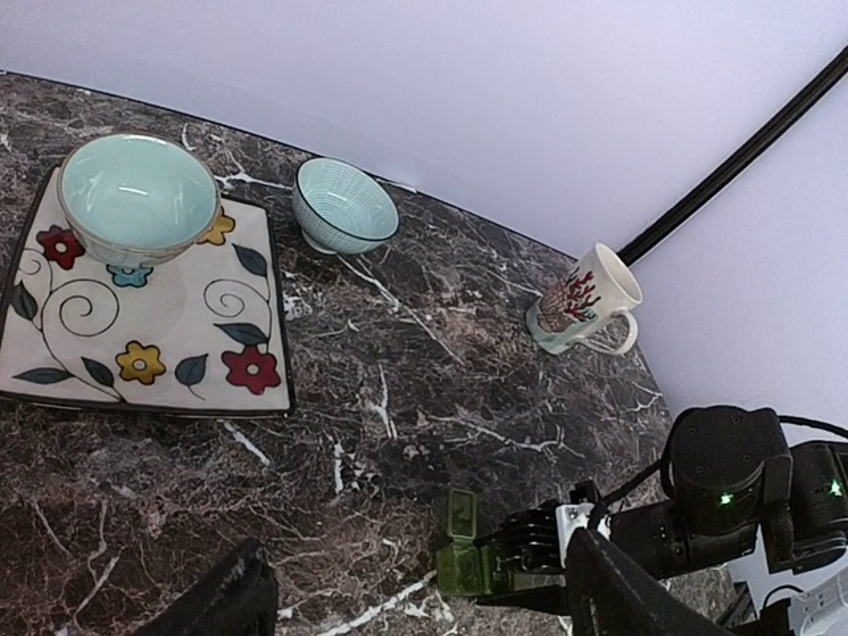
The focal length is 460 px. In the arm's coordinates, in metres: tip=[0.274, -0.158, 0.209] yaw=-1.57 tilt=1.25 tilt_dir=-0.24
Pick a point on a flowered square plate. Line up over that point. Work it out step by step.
Flowered square plate: at (180, 337)
Spot straight below the gripper: (224, 607)
Offset right in the picture ≈ -0.071 m
Offset up in the picture ≈ 0.167 m
Picture right, in the arm's axes = (cos(yaw), sin(yaw)) = (cos(-1.57), sin(-1.57)) = (0.001, -1.000)
Picture up, in the arm's axes = (-sin(yaw), cos(yaw)) = (1.000, 0.001)
Move = offset right × picture right + offset up × picture up = -0.071 × (0.001, -1.000) + 0.167 × (1.000, 0.001) = (0.167, 0.071) m
New position = tip + move = (0.274, -0.158) + (0.167, 0.071) = (0.441, -0.087) m
Distance to move = √(0.167² + 0.071²) = 0.181 m
Lined up before the move (within 0.02 m)? 0.181 ≥ 0.02, so no
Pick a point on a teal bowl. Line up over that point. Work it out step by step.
Teal bowl: at (325, 186)
Spot straight below the gripper: (224, 607)
Offset right in the picture ≈ -0.004 m
Offset up in the picture ≈ 0.376 m
Picture right, in the arm's axes = (cos(yaw), sin(yaw)) = (cos(-1.57), sin(-1.57)) = (0.001, -1.000)
Picture up, in the arm's axes = (-sin(yaw), cos(yaw)) = (1.000, 0.001)
Move = offset right × picture right + offset up × picture up = -0.004 × (0.001, -1.000) + 0.376 × (1.000, 0.001) = (0.376, 0.004) m
New position = tip + move = (0.274, -0.158) + (0.376, 0.004) = (0.650, -0.154) m
Distance to move = √(0.376² + 0.004²) = 0.376 m
Lined up before the move (within 0.02 m)? 0.376 ≥ 0.02, so no
